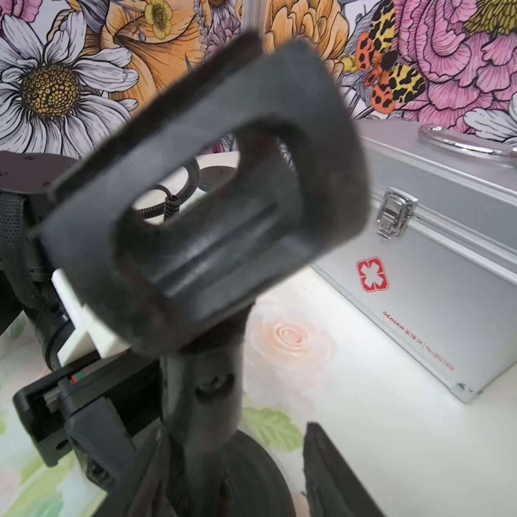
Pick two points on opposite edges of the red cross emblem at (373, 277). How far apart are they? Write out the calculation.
True size ≈ 3.3 cm
Edges: (367, 259), (377, 290)
Size in the image = √((377 - 367)² + (290 - 259)²) = 33 px
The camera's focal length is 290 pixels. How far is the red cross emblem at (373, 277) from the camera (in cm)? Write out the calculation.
Depth = focal length × true size / size in the image = 290 × 3.3 / 33 = 29.0 cm
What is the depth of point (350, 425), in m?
0.231
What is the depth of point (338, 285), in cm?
35.3
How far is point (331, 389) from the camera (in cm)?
25.5
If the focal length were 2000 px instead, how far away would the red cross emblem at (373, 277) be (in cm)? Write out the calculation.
Depth = focal length × true size / size in the image = 2000 × 3.3 / 33 = 200.0 cm
